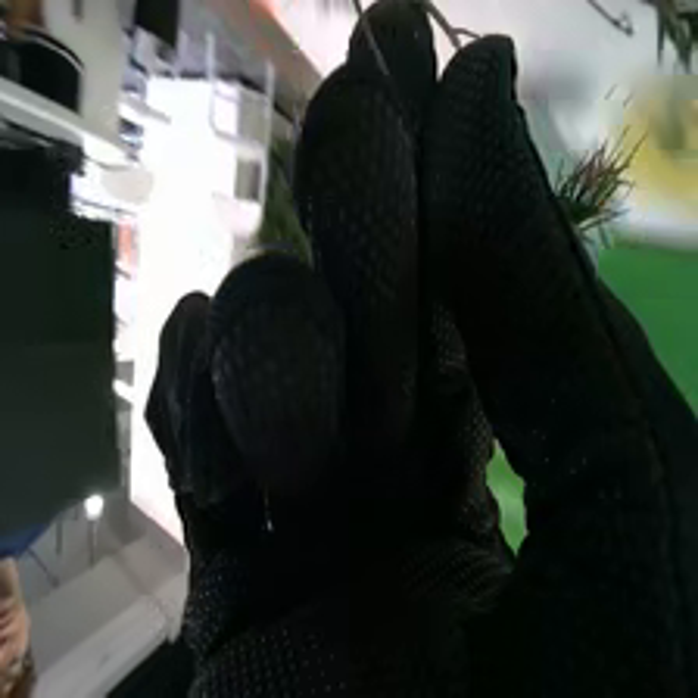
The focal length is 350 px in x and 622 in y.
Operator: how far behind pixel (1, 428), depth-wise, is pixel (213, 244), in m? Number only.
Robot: 2.03
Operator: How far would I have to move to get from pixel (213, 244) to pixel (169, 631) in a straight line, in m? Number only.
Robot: 1.67
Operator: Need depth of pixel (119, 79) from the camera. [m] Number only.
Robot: 1.75
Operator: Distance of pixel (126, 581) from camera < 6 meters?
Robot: yes
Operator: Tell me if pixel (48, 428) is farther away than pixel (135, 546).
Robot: no
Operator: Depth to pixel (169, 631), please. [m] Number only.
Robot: 2.62
